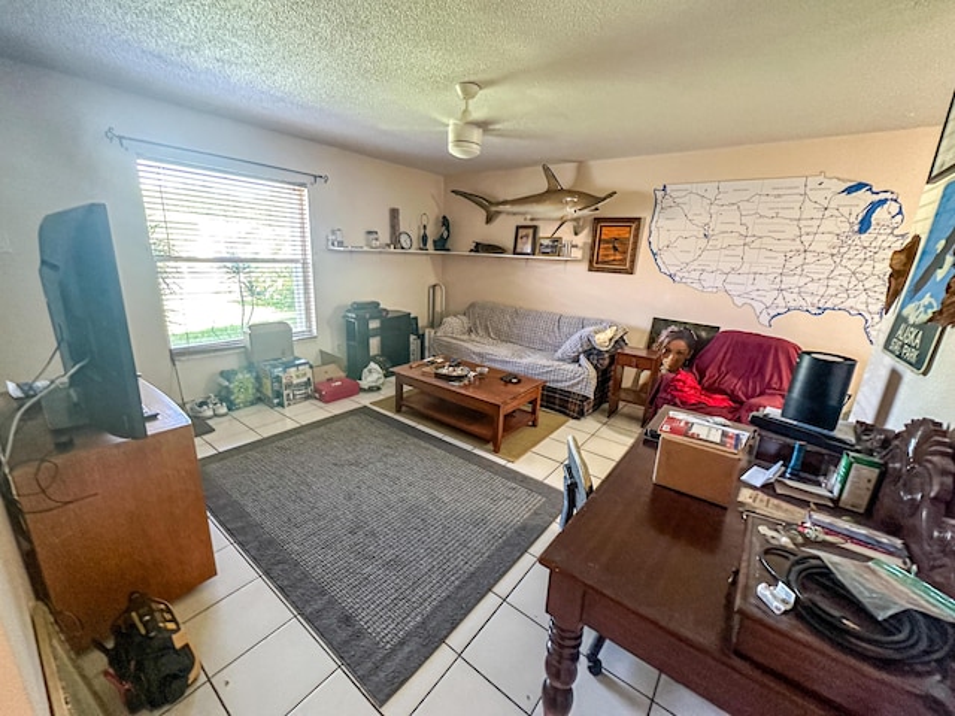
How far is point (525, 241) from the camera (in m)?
4.402
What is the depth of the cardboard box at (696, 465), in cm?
108.1
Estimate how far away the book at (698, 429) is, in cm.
114.9
